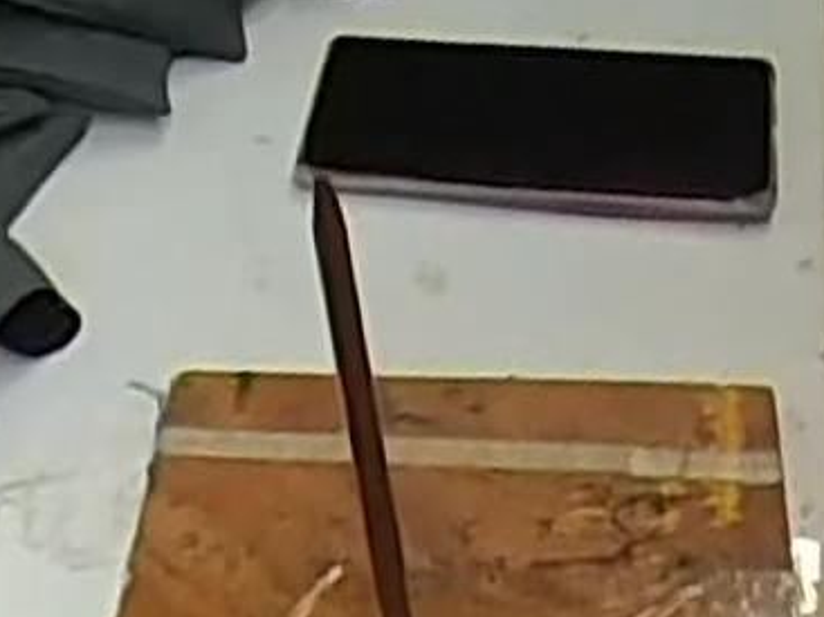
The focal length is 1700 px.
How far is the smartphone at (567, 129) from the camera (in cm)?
59.1
